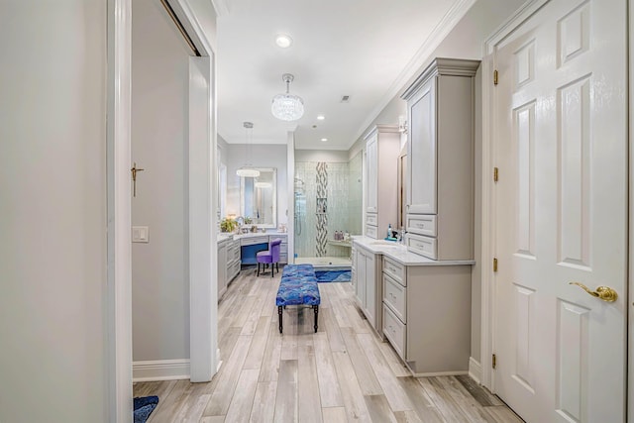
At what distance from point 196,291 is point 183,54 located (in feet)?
5.94

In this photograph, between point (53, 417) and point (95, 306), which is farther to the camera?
point (95, 306)

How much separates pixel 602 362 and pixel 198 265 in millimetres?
2334

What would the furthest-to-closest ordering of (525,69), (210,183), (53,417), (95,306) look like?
(210,183), (525,69), (95,306), (53,417)

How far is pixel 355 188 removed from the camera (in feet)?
21.1

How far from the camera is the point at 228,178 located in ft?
20.7

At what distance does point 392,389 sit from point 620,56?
2.21 meters

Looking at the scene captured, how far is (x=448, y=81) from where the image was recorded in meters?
2.08

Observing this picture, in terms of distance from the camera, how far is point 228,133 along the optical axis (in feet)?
19.5

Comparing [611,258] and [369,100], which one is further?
[369,100]

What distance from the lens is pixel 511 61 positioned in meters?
1.72

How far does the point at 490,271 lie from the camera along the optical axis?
1.91 meters

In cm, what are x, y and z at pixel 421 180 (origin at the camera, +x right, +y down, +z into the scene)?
(91, -27, 234)

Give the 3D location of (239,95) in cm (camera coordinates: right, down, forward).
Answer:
(-116, -173, 402)

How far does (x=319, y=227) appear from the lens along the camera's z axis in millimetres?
6859

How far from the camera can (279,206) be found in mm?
6457

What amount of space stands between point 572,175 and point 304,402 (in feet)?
6.67

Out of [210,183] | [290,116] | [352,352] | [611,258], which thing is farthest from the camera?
[290,116]

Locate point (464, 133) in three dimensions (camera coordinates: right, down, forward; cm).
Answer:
(115, -61, 211)

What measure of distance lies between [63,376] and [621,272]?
6.55 ft

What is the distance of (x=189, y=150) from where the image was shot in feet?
6.66

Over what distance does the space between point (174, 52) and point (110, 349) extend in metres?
2.09

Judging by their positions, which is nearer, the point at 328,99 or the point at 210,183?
the point at 210,183
